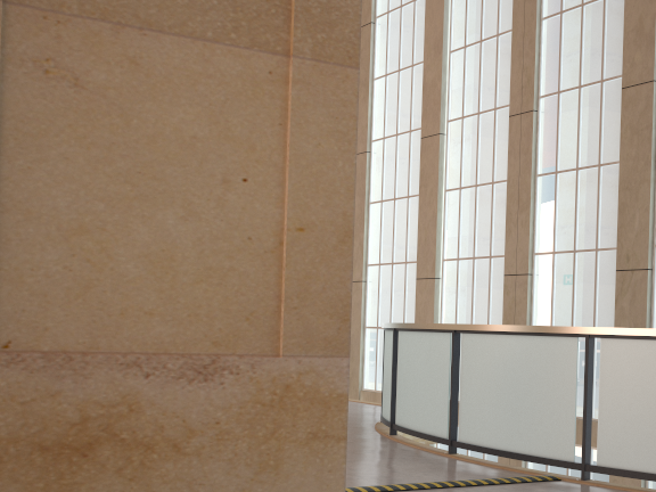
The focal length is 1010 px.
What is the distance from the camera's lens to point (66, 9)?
6326 mm

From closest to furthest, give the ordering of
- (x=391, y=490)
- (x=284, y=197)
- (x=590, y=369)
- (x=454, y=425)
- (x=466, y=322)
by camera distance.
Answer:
(x=284, y=197)
(x=391, y=490)
(x=590, y=369)
(x=454, y=425)
(x=466, y=322)

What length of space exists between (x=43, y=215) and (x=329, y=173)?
6.62ft

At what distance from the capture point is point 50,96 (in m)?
6.24

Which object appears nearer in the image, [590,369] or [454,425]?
[590,369]

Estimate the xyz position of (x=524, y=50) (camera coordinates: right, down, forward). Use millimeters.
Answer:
(4260, -4214, 22076)

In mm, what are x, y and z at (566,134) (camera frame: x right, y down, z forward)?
(4933, -2285, 20914)

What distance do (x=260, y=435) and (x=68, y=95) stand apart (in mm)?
2520

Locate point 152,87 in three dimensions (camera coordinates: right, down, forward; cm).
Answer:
(-112, -101, 657)

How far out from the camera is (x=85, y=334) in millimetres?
6261

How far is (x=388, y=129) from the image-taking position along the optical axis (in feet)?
88.1

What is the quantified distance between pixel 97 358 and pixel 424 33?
2075cm

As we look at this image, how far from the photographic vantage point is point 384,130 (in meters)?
27.0

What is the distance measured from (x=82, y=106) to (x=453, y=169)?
727 inches

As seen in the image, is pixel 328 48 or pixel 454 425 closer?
pixel 328 48

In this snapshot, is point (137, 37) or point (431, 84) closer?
point (137, 37)

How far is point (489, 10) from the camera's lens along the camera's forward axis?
23.5 metres

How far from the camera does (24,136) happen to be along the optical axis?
20.2 ft

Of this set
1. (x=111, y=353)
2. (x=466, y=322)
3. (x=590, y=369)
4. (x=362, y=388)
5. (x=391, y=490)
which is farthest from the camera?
(x=362, y=388)

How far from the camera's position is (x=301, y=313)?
6.99 metres

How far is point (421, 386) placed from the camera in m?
14.3

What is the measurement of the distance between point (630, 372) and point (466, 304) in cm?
1245

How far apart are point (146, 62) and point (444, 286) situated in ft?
59.7
